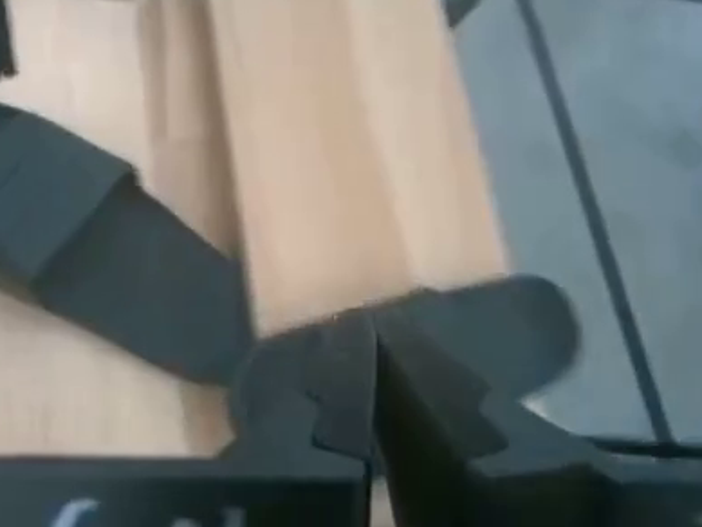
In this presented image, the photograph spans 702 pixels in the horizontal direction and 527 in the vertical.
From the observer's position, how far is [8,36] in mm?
188

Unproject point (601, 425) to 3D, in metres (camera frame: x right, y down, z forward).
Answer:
(0.708, 0.458, 1.741)

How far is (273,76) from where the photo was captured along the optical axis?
0.380 m

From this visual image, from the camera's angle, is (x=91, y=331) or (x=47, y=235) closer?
(x=47, y=235)

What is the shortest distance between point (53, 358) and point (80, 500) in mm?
322

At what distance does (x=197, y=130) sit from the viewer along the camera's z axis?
39.1cm

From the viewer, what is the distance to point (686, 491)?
37mm

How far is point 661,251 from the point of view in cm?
206.3

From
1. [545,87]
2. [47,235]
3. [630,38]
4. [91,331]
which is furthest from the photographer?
[630,38]

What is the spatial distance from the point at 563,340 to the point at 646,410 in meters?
1.673

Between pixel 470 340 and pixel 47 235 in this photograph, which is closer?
pixel 47 235

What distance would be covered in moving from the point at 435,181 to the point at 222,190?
5.94 inches

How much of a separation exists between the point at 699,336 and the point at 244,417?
2133 millimetres

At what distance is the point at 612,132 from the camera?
82.97 inches

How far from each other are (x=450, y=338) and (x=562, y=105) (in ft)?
6.197

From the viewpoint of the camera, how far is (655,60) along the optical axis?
2348mm

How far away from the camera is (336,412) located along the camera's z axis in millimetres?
68

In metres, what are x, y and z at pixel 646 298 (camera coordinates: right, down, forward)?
(0.947, 0.112, 1.972)

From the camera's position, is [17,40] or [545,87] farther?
[545,87]

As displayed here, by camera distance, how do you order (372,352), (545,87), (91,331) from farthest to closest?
(545,87), (91,331), (372,352)

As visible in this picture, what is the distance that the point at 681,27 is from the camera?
98.07 inches

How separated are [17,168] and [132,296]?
9.0 cm

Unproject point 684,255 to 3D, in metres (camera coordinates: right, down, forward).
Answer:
(1.150, -0.030, 2.124)
